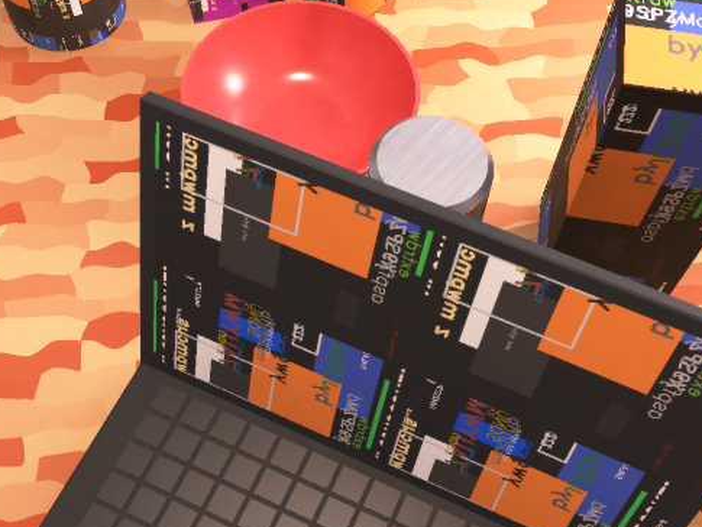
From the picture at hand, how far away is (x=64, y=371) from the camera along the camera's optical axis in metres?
0.559

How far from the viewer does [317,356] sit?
483 millimetres

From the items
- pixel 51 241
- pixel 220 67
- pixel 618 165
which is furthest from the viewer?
pixel 220 67

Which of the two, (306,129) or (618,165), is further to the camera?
(306,129)

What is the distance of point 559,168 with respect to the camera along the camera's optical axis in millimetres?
567

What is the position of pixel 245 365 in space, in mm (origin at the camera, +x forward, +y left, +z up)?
(511, 57, -55)

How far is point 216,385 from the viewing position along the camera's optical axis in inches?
21.00

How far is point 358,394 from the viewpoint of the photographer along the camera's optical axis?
488 mm

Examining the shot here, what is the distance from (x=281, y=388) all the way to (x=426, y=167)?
0.466 feet

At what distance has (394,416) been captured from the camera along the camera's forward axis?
487 mm

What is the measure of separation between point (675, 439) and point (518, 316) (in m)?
0.091

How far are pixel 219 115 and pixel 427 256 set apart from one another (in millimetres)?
273

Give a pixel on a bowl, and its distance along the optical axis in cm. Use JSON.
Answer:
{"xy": [306, 78], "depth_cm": 66.7}

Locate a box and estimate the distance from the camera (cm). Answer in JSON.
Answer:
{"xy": [669, 125], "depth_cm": 43.9}

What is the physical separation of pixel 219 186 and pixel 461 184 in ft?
0.416

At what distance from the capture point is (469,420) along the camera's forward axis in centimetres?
46.6

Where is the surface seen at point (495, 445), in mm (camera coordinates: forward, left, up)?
(470, -72, -91)

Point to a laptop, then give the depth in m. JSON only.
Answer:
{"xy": [381, 414], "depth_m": 0.491}

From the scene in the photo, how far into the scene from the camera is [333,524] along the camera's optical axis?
50.5cm
